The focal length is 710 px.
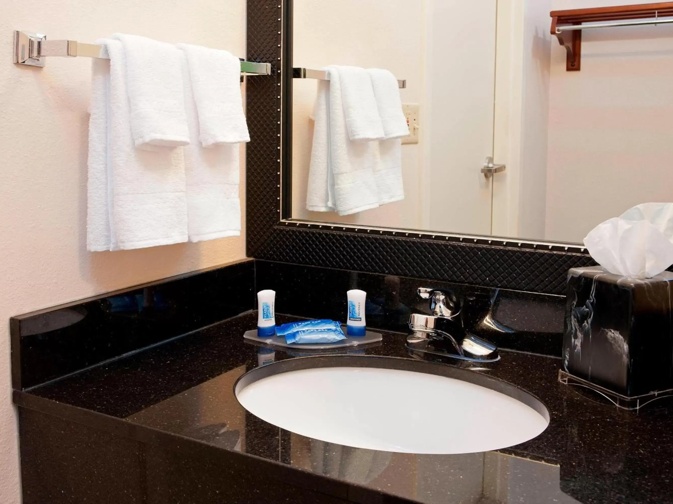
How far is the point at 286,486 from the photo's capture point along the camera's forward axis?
34.2 inches

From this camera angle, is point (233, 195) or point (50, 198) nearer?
point (50, 198)

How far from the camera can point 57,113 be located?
1.09 m

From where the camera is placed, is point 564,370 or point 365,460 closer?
point 365,460

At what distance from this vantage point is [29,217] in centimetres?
106

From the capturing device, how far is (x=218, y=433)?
0.94 meters

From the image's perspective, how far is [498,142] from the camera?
4.24ft

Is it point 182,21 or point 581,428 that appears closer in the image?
point 581,428

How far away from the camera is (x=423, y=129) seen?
4.52 ft

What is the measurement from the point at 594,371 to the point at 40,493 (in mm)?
858

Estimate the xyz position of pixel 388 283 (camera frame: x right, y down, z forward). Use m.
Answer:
(0.10, 0.06, 1.40)

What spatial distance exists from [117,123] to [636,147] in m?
0.84

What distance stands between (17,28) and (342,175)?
2.14ft

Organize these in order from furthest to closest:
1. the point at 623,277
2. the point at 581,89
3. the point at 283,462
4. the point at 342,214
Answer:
the point at 342,214
the point at 581,89
the point at 623,277
the point at 283,462

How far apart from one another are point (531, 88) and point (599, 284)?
40 centimetres

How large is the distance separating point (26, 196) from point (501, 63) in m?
0.83

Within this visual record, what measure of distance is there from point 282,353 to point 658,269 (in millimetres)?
631

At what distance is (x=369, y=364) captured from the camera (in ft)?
4.12

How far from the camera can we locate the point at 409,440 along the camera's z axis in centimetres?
117

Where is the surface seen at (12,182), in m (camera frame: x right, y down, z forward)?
(-0.47, -0.10, 1.03)

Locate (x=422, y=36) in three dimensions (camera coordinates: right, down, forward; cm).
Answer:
(16, -41, 136)

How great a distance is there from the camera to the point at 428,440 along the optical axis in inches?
45.5

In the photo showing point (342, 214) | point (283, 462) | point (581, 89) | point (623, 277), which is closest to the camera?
point (283, 462)
